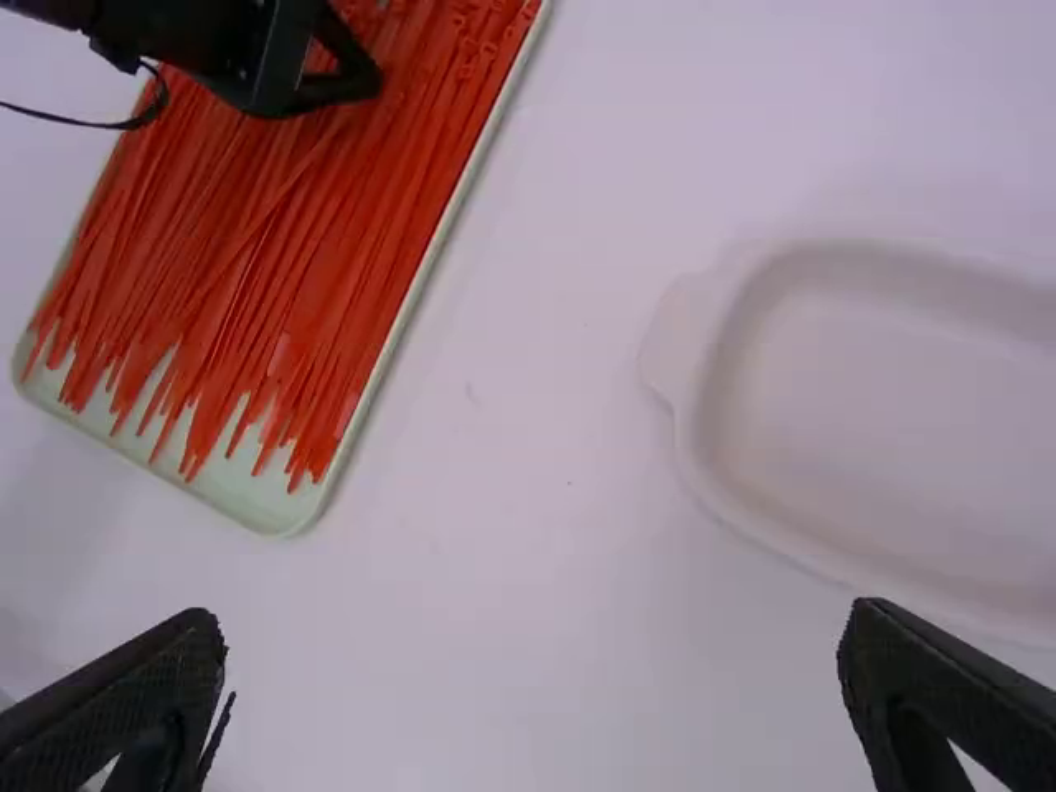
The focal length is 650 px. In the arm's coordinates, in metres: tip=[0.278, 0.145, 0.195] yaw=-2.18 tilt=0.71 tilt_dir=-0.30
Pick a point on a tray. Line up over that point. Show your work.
Tray: at (248, 495)
Going straight down, the gripper lands at: (659, 571)
Error right in the picture ≈ -0.234 m
Error up in the picture ≈ 0.043 m
Picture right, in the arm's axes = (cos(yaw), sin(yaw)) = (cos(-2.18), sin(-2.18)) = (-0.572, -0.820)
Picture up, in the arm's axes = (-sin(yaw), cos(yaw)) = (0.820, -0.572)
Move = error right × picture right + error up × picture up = -0.234 × (-0.572, -0.820) + 0.043 × (0.820, -0.572) = (0.169, 0.167) m
New position = tip + move = (0.278, 0.145) + (0.169, 0.167) = (0.447, 0.312) m
Distance to move = √(0.169² + 0.167²) = 0.238 m
Lined up already (within 0.02 m)? 0.238 ≥ 0.02, so no
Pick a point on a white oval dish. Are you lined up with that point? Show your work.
White oval dish: at (890, 429)
Going straight down, the gripper lands at: (659, 571)
Error right in the picture ≈ 0.107 m
Error up in the picture ≈ 0.063 m
Picture right, in the arm's axes = (cos(yaw), sin(yaw)) = (cos(-2.18), sin(-2.18)) = (-0.572, -0.820)
Picture up, in the arm's axes = (-sin(yaw), cos(yaw)) = (0.820, -0.572)
Move = error right × picture right + error up × picture up = 0.107 × (-0.572, -0.820) + 0.063 × (0.820, -0.572) = (-0.010, -0.124) m
New position = tip + move = (0.278, 0.145) + (-0.010, -0.124) = (0.268, 0.021) m
Distance to move = √((-0.010)² + (-0.124)²) = 0.124 m
Lined up (within 0.02 m)? 0.124 ≥ 0.02, so no
